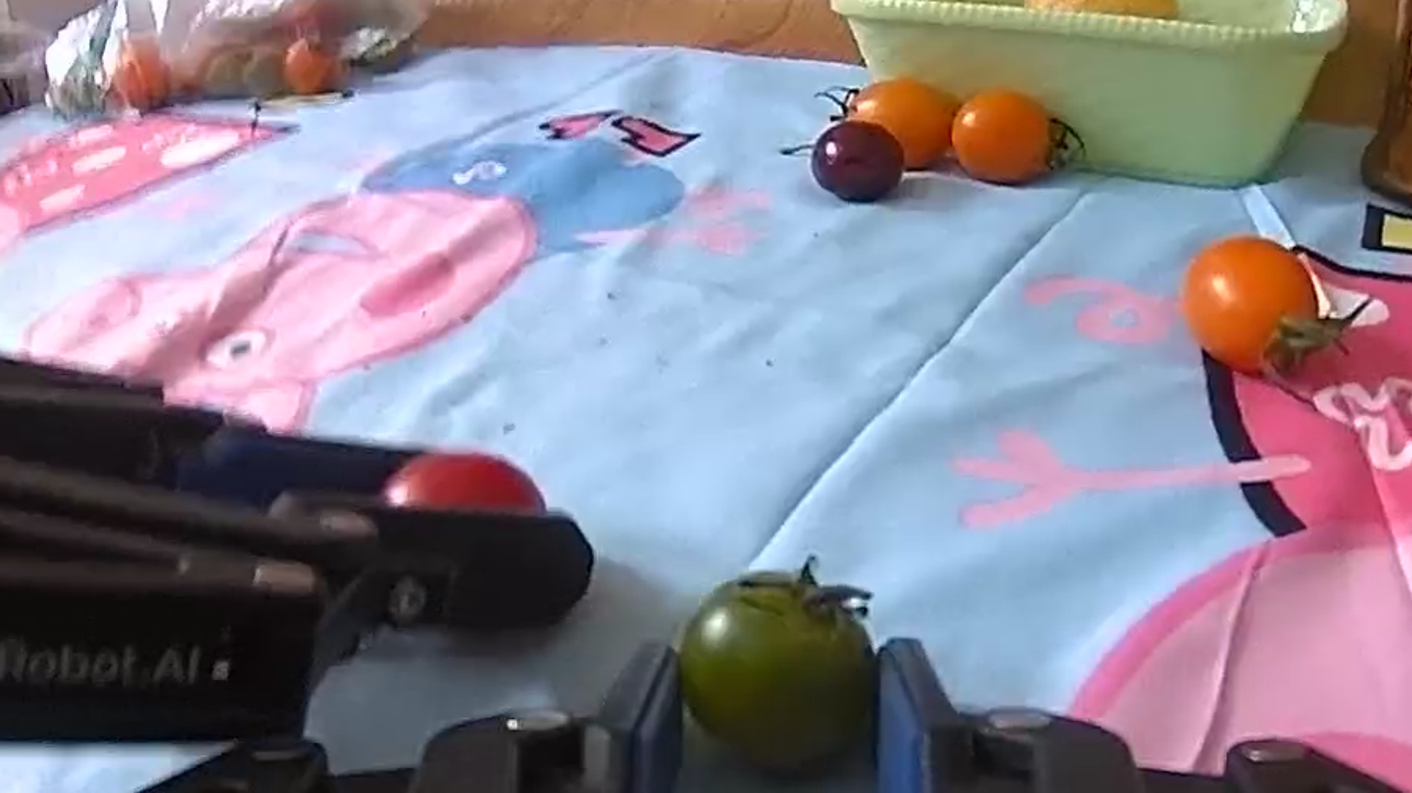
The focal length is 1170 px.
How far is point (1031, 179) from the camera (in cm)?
35.7
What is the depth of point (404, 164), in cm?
42.3
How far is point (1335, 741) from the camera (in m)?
0.15
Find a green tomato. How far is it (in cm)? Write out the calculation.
Location: (778, 668)
Endpoints: (768, 571), (786, 773)
Size in pixels = √((786 − 768)² + (773 − 571)²) = 203 px
Actual size ≈ 2.5 cm
Distance from the camera = focal length × actual size / size in pixels = 1170 × 2.5 / 203 = 14.4 cm
